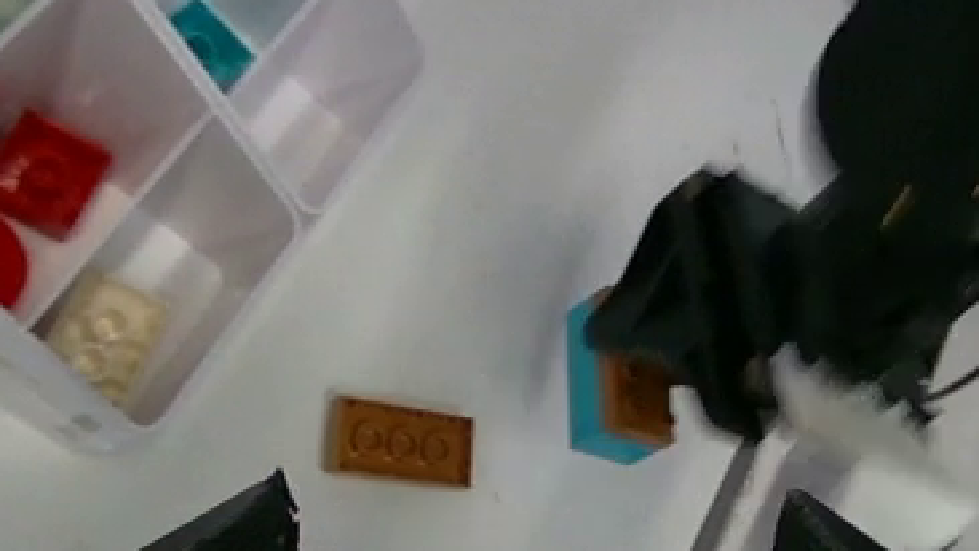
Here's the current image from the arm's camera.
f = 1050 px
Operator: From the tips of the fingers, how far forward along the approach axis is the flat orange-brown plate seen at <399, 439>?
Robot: 17.9 centimeters.
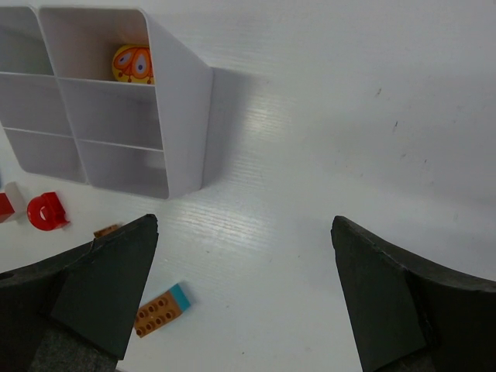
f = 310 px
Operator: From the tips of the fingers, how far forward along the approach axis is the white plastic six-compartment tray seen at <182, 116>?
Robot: 14.4 centimeters.
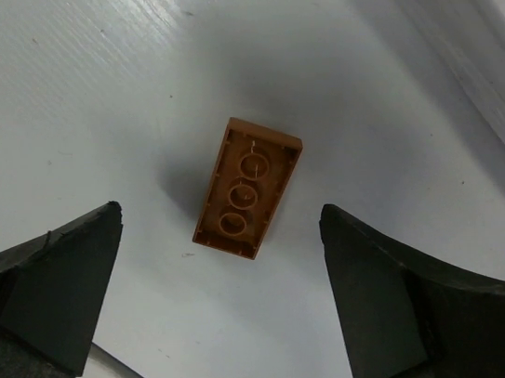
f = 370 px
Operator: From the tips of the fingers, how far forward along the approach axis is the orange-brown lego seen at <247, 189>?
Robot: 1.6 centimeters.
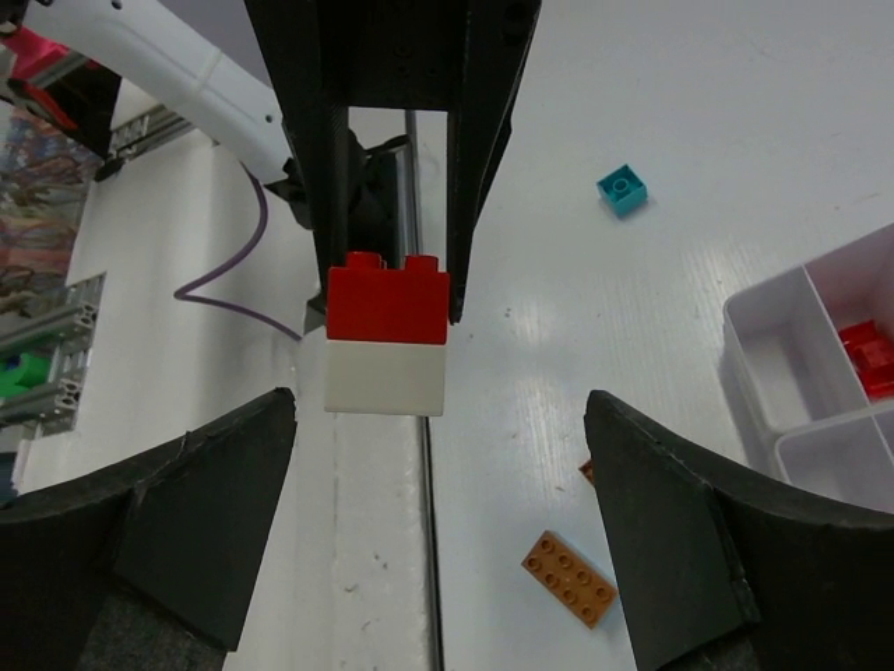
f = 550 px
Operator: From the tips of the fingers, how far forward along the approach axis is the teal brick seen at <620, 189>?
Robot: 33.6 centimeters.
